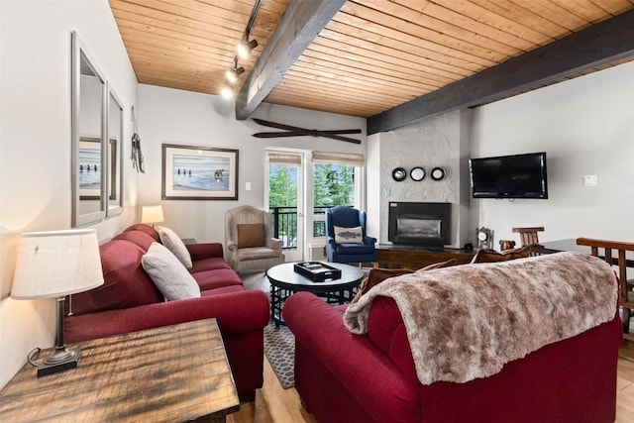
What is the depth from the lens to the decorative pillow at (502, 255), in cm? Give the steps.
Edge pixels: (473, 257), (531, 253)
Actual size across the view ≈ 28.8 cm
Size in the image = √((531 − 473)² + (257 − 253)²) = 58 px
Focal length ≈ 310 px
Distance from the camera = focal length × actual size / size in the image = 310 × 28.8 / 58 = 153.9 cm
